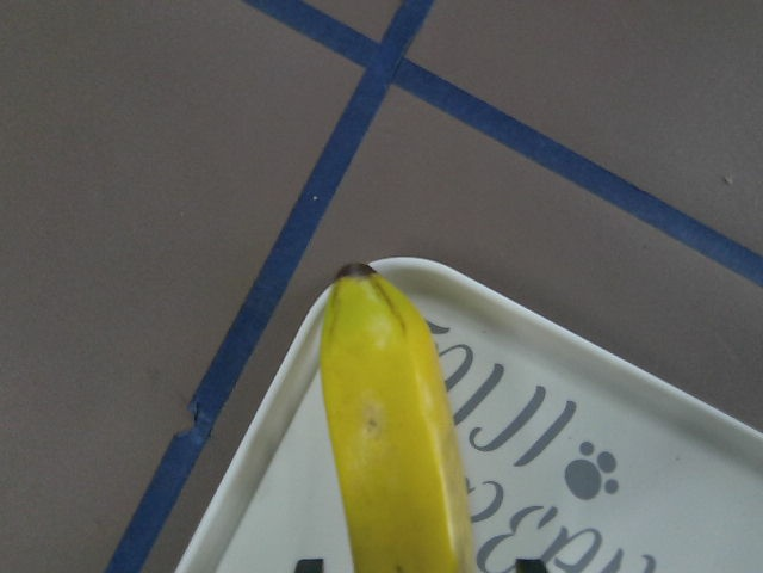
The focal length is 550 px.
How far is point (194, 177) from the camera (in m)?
0.181
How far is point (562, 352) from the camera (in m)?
0.187
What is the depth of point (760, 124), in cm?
19.9
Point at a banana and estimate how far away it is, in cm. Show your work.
Location: (385, 396)
Edge pixels: (329, 433), (450, 410)
Size in the image = sqrt((450 - 329)**2 + (433 - 410)**2) = 123 px
True size ~ 3.5 cm
Distance from the camera = focal length * true size / size in the image = 550 * 3.5 / 123 = 15.7 cm
